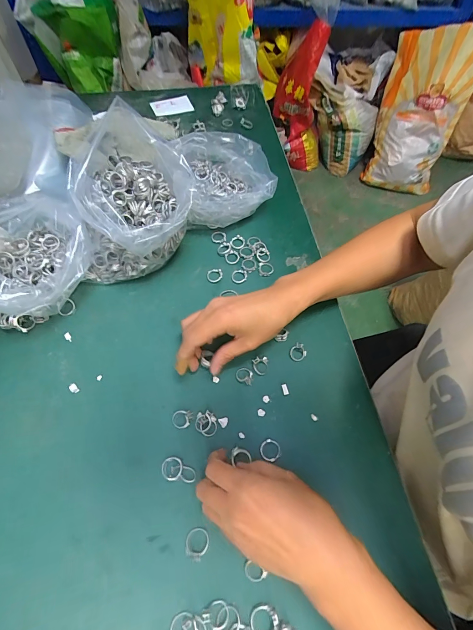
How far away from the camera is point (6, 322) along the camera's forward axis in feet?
1.153

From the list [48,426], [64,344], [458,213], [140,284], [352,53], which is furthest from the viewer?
[352,53]

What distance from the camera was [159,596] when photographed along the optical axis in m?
0.256

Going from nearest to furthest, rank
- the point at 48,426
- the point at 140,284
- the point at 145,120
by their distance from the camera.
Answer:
the point at 48,426 < the point at 140,284 < the point at 145,120

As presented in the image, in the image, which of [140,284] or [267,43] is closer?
[140,284]

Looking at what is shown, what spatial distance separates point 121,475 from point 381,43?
2193 millimetres

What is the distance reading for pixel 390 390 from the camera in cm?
36.9

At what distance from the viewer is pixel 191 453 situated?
30.5 cm

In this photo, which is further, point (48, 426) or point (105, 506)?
point (48, 426)

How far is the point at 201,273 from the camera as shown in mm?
410

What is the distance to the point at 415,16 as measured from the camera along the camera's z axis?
138.3 cm

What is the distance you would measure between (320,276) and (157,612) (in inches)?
13.21

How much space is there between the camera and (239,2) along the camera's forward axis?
43.39 inches

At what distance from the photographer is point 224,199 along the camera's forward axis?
423 mm

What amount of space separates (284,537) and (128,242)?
301mm

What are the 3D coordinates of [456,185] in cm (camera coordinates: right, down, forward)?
(22.6, -13.3, 31.4)

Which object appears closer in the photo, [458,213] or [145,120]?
[458,213]

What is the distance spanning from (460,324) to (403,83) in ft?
5.725

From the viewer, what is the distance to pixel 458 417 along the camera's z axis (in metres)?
0.207

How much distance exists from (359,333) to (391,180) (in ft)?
2.900

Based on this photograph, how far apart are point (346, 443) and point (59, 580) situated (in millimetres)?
285

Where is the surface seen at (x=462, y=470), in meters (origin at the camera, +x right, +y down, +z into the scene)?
(0.143, 0.099, 0.193)

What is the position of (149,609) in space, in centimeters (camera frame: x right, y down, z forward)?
(-7.2, 24.4, 25.3)
